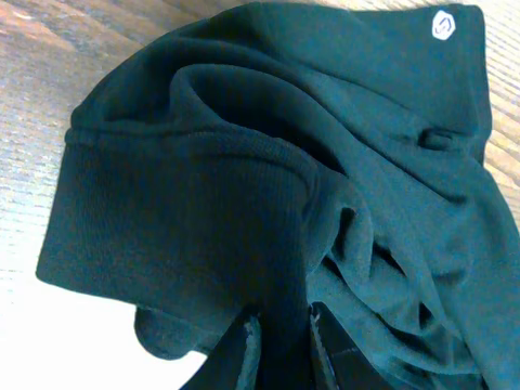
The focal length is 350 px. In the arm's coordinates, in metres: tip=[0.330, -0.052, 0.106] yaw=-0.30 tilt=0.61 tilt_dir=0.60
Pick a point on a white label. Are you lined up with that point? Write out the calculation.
White label: pixel (443, 21)
Where the gripper would land if lowered vertically: (203, 256)
Error right in the image: about 0.171 m
Error up in the image: about 0.168 m
Image right, in the arm's axes = (cos(yaw), sin(yaw)) = (cos(-0.30), sin(-0.30)) = (0.955, -0.296)
Image up, in the arm's axes = (-sin(yaw), cos(yaw)) = (0.296, 0.955)
Move = error right * image right + error up * image up = 0.171 * (0.955, -0.296) + 0.168 * (0.296, 0.955) = (0.213, 0.110) m
Goal = tip + move = (0.330, -0.052) + (0.213, 0.110) = (0.543, 0.058) m
Distance to move = sqrt(0.213^2 + 0.110^2) = 0.240 m
Lined up (within 0.02 m)? 0.240 >= 0.02, so no
